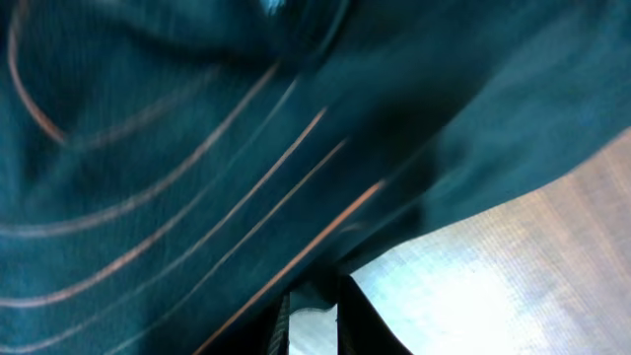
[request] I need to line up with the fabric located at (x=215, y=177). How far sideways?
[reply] Left: 2.9 centimetres.
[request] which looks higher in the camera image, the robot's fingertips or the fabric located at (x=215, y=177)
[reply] The fabric located at (x=215, y=177).
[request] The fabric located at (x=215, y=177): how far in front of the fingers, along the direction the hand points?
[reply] 1.4 centimetres.
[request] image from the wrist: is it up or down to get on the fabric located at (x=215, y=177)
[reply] Up.
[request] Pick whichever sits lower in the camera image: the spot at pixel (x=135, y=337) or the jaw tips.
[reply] The spot at pixel (x=135, y=337).
